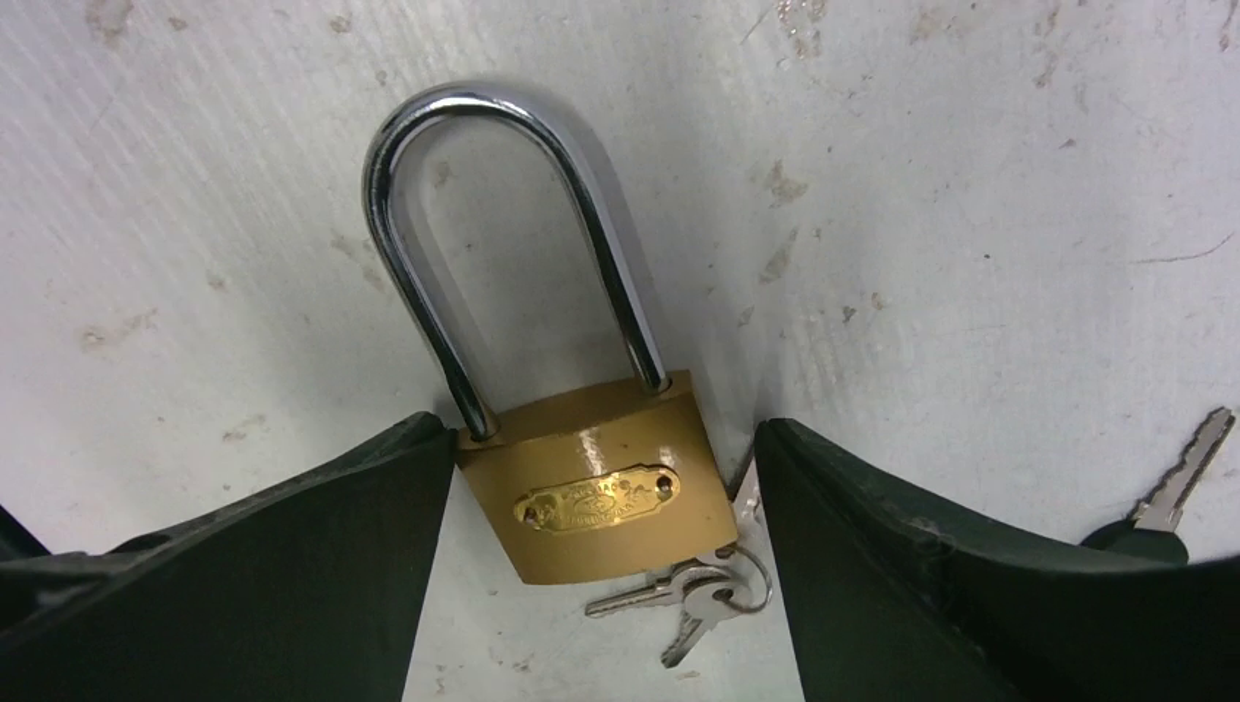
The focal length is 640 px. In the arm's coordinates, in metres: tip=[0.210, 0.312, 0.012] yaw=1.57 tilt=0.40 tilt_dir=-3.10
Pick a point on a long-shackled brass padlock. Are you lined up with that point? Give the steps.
Long-shackled brass padlock: pixel (587, 467)
Going straight down, the gripper lands at: (602, 427)
Gap right in the image ≈ -0.003 m
Gap up in the image ≈ -0.002 m
Image right, in the arm's axes = (cos(yaw), sin(yaw)) = (cos(1.57), sin(1.57)) = (0.001, 1.000)
Image up, in the arm's axes = (-sin(yaw), cos(yaw)) = (-1.000, 0.001)
Move = gap right × image right + gap up × image up = -0.003 × (0.001, 1.000) + (-0.002) × (-1.000, 0.001) = (0.002, -0.003) m
Target = tip + move = (0.210, 0.312) + (0.002, -0.003) = (0.212, 0.309) m
Distance to move = √(0.002² + (-0.003)²) = 0.004 m
Lined up (within 0.02 m)? 0.004 < 0.02, so yes
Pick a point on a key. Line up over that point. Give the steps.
Key: pixel (708, 595)
Going straight down, the gripper lands at: (602, 427)
Gap right in the image ≈ 0.030 m
Gap up in the image ≈ -0.059 m
Image right, in the arm's axes = (cos(yaw), sin(yaw)) = (cos(1.57), sin(1.57)) = (0.001, 1.000)
Image up, in the arm's axes = (-sin(yaw), cos(yaw)) = (-1.000, 0.001)
Move = gap right × image right + gap up × image up = 0.030 × (0.001, 1.000) + (-0.059) × (-1.000, 0.001) = (0.059, 0.030) m
Target = tip + move = (0.210, 0.312) + (0.059, 0.030) = (0.269, 0.342) m
Distance to move = √(0.059² + 0.030²) = 0.066 m
Already lined up (within 0.02 m)? 0.066 ≥ 0.02, so no
